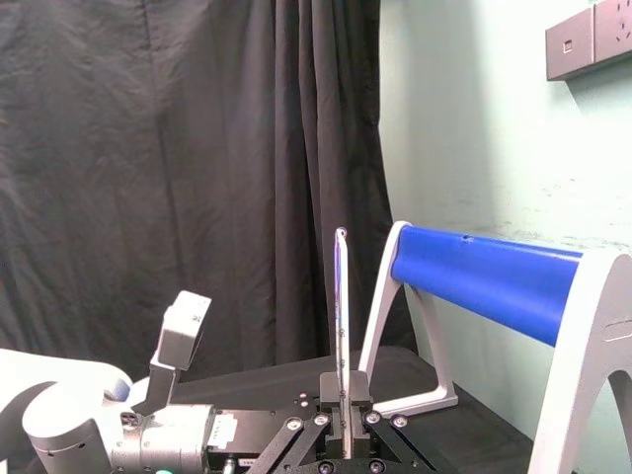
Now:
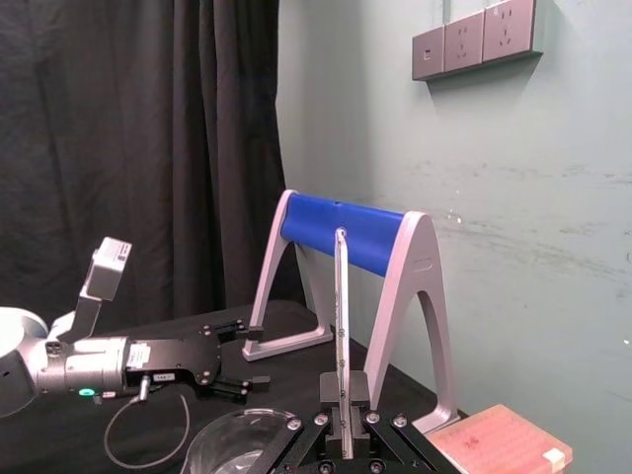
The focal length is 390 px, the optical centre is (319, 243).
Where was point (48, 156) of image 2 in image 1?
[165, 198]
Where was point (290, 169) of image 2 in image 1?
[395, 197]
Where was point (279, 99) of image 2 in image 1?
[383, 123]
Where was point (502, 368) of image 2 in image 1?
out of view
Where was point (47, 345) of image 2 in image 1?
[122, 415]
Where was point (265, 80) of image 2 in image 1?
[367, 105]
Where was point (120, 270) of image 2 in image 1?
[194, 333]
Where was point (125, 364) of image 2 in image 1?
[207, 443]
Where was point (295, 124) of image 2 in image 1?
[400, 150]
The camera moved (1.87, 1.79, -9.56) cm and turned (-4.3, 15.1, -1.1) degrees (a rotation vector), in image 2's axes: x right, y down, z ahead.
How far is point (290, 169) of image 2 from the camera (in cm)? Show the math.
Same point in image 1: (395, 197)
Lens distortion: small
Corrected for the turn = (395, 197) rotated by (4.3, -15.1, 1.1) degrees = (293, 168)
Disparity in x = 293 - 290 = 3 px, too small to triangulate
Depth: about 144.1 cm
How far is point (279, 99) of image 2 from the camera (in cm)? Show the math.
Same point in image 1: (383, 123)
Lens distortion: small
Corrected for the turn = (383, 123) rotated by (4.3, -15.1, 1.1) degrees = (282, 92)
Disparity in y = 92 - 99 = -7 px, too small to triangulate
Depth: about 144.4 cm
